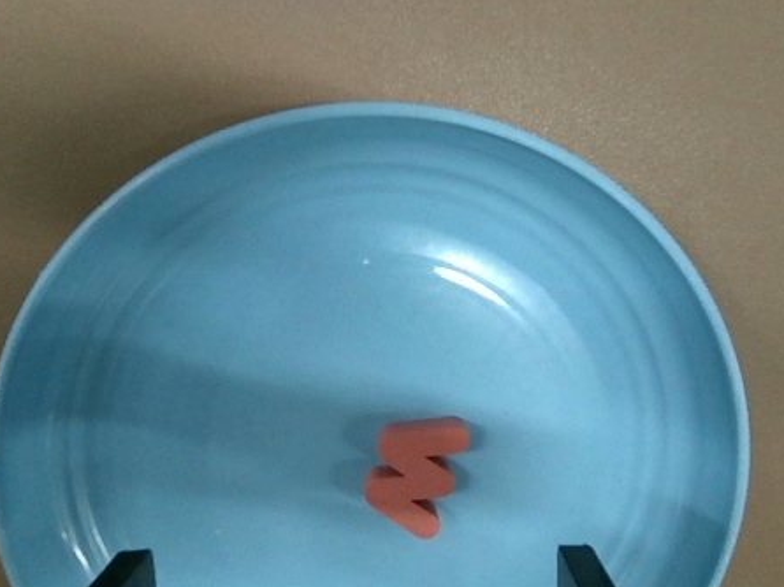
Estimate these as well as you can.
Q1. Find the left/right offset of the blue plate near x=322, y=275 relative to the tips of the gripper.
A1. left: 0.4 inches

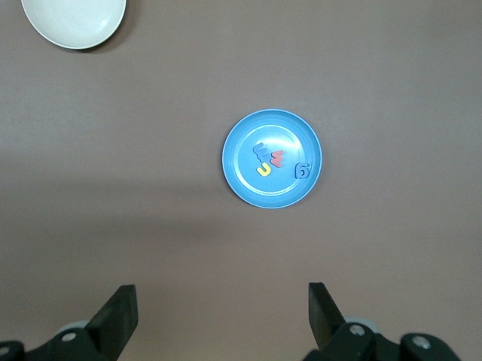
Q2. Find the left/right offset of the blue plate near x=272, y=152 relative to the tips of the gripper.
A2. right: 3.0 inches

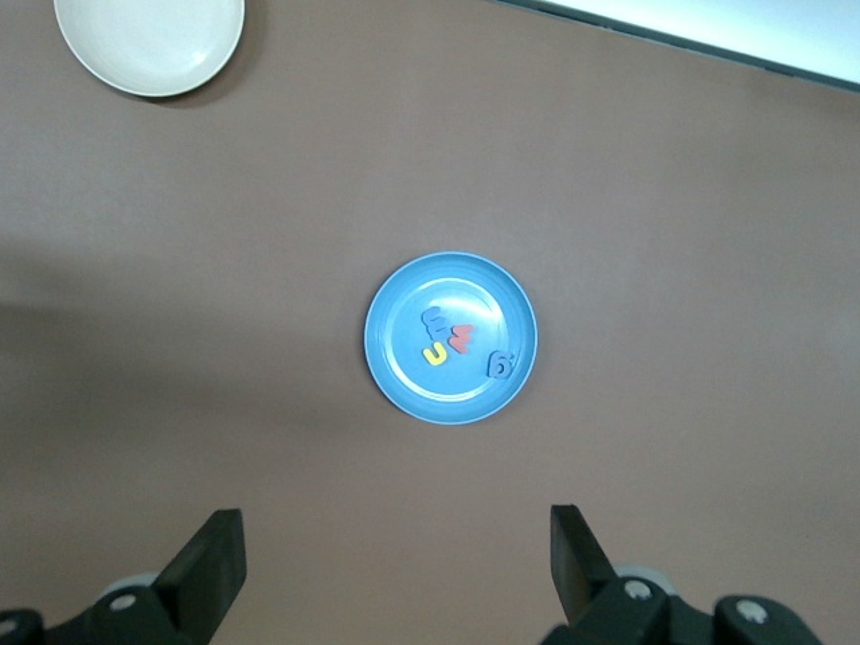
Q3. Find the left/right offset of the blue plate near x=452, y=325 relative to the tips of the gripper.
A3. right: 1.5 inches

